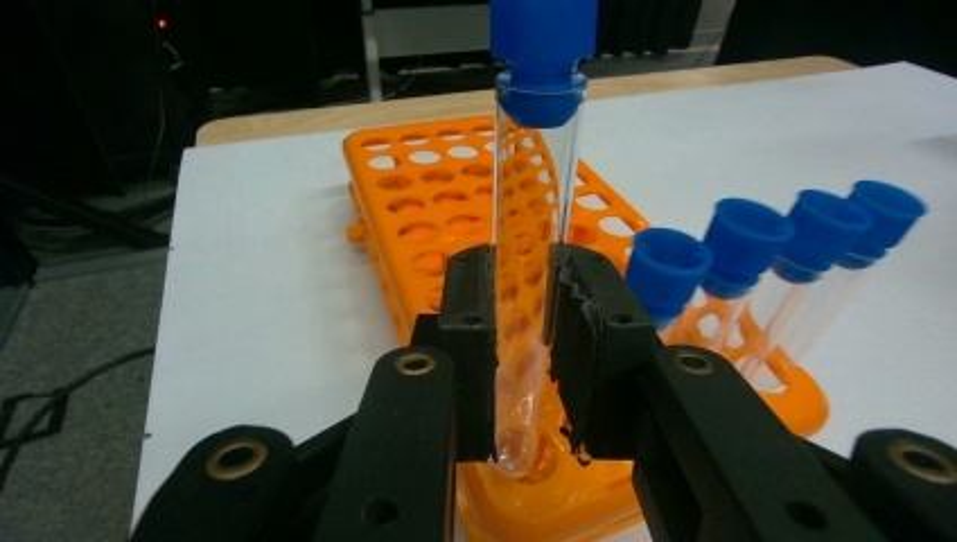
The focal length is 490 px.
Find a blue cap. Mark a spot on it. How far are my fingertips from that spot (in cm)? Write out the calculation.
Where the fingertips would meet: pixel (520, 304), depth ~ 11.4 cm
Blue cap: pixel (748, 233), depth ~ 10.3 cm
Ahead = object depth - fingertip depth = 10.3 - 11.4 = -1.1 cm
Right of the fingertips ~ 4.7 cm
Down from the fingertips ~ -1.6 cm
Distance = sqrt(ahead**2 + right**2 + down**2) = sqrt((-1.1)**2 + 4.7**2 + (-1.6)**2) = 5.1 cm
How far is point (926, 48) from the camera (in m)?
0.99
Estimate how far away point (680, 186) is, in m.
0.36
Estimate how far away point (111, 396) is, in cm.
92.9
